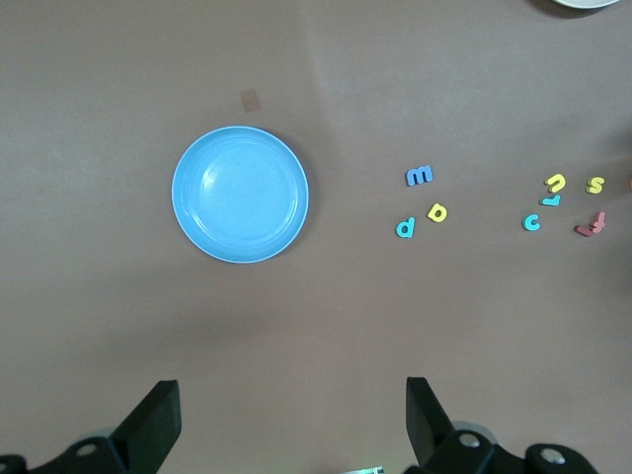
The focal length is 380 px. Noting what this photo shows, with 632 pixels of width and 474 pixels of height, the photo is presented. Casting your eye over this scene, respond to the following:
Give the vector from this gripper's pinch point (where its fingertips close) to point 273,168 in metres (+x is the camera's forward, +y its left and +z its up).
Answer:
(0.396, 0.057, 0.169)

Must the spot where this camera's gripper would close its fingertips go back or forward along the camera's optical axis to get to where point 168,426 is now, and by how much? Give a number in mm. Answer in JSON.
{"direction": "back", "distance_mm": 26}

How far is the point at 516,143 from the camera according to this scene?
0.569 m

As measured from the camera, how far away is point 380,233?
590 mm

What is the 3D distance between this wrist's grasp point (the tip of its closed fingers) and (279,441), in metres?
0.565

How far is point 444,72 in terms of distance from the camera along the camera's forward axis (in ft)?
1.799

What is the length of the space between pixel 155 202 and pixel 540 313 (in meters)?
0.634

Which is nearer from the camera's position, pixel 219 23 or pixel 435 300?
pixel 219 23

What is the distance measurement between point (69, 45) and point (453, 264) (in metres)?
0.645

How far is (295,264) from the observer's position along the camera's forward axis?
0.595 m

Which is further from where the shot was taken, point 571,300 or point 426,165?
point 571,300

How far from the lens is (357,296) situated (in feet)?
1.992

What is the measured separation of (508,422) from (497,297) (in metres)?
0.228

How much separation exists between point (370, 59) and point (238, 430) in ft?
2.049

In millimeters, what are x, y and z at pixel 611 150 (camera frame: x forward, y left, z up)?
(574, -443, 137)

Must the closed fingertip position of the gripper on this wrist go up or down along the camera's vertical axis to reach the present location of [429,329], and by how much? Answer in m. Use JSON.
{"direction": "down", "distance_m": 0.080}

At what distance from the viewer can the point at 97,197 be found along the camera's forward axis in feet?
1.873

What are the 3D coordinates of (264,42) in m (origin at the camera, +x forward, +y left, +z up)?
(0.536, 0.078, 0.280)

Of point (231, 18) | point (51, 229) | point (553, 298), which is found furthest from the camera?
point (553, 298)

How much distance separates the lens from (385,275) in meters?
0.602

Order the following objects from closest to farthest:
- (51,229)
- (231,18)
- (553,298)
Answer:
1. (231,18)
2. (51,229)
3. (553,298)

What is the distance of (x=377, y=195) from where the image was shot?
1.901 ft

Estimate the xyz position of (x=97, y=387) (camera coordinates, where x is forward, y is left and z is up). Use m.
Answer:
(0.626, 0.366, -0.241)

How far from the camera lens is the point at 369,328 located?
617 mm

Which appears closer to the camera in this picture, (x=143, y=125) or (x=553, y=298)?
(x=143, y=125)

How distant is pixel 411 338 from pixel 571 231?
0.989ft

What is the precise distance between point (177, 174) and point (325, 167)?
0.700ft
